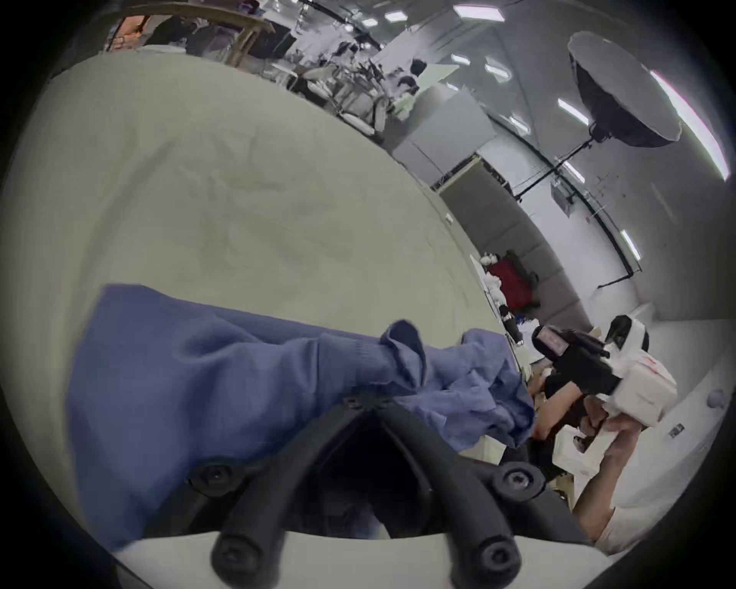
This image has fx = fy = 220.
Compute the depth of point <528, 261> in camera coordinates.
Approximately 87.6 centimetres.
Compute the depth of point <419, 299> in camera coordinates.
Approximately 28.4 centimetres.
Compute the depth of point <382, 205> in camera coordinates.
Approximately 38.2 centimetres.
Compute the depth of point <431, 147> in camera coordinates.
Approximately 270.0 centimetres.
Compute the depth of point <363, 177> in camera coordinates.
Approximately 40.5 centimetres.
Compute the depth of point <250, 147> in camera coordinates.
Approximately 20.2 centimetres.
